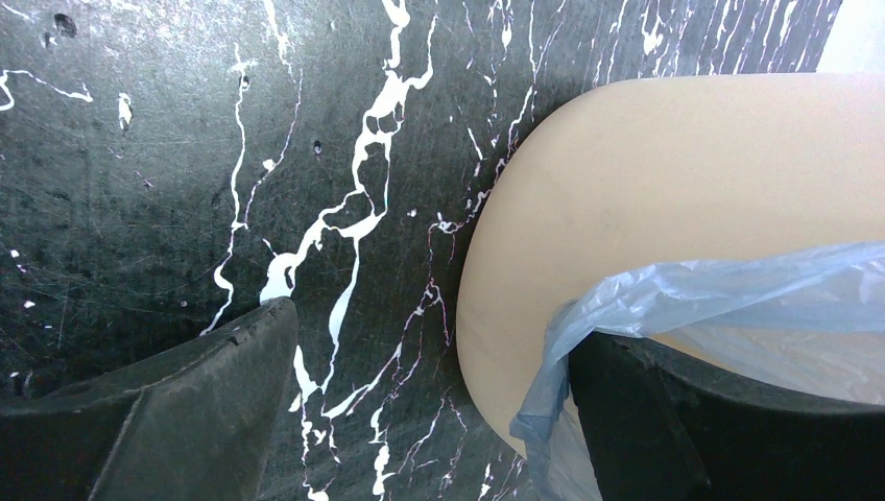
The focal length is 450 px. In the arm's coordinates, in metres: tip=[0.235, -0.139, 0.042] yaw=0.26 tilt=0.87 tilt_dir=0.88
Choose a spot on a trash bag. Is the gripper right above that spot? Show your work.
Trash bag: pixel (779, 315)
Where the gripper would land: (369, 277)
Gap right in the image: about 0.031 m
Gap up in the image: about 0.023 m (as if seen from straight overhead; perspective puts the point's pixel below the landing spot)
Image right, in the arm's axes = (cos(yaw), sin(yaw)) = (cos(0.26), sin(0.26)) = (0.966, 0.257)
Image up, in the arm's axes = (-sin(yaw), cos(yaw)) = (-0.257, 0.966)
Move = gap right * image right + gap up * image up = 0.031 * (0.966, 0.257) + 0.023 * (-0.257, 0.966) = (0.024, 0.030) m
New position = tip + move = (0.235, -0.139) + (0.024, 0.030) = (0.259, -0.109) m
Length of the move = sqrt(0.024^2 + 0.030^2) = 0.038 m
Lined up (within 0.02 m)? 0.038 >= 0.02, so no
